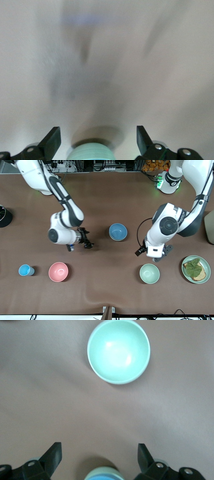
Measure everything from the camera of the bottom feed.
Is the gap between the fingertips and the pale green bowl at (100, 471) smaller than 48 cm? yes
